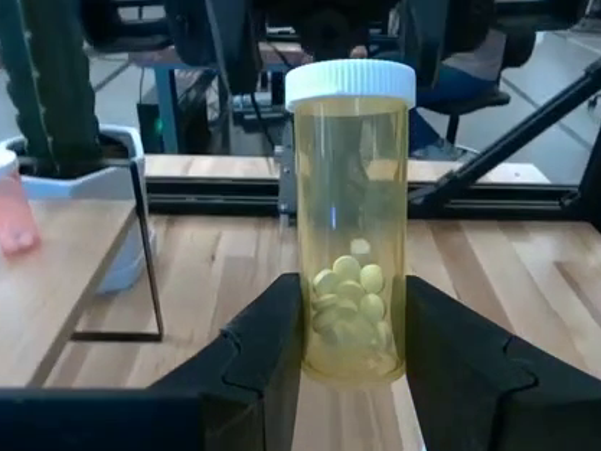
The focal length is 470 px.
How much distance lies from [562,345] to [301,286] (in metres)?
0.429

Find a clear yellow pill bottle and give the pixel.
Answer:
(350, 221)

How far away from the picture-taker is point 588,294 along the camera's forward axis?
0.494m

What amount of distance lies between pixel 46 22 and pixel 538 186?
619mm

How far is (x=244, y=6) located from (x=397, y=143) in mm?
74

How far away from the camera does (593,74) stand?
517 mm

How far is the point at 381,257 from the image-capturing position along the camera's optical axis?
0.312ft

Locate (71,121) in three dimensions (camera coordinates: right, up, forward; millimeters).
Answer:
(-199, 90, 409)

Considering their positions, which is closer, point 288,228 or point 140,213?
point 140,213

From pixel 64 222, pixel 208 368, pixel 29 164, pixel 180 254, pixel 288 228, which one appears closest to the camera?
pixel 208 368

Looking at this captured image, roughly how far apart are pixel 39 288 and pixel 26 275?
0.057 feet

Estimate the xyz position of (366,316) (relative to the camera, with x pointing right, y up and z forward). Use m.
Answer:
(0.013, -0.018, 0.094)

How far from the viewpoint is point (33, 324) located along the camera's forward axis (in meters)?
0.249

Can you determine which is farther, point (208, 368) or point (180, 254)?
point (180, 254)

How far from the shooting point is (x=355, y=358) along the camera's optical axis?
0.308ft

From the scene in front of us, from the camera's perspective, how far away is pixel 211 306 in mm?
473

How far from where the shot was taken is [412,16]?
12.8 cm

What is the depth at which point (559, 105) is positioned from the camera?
1.750ft
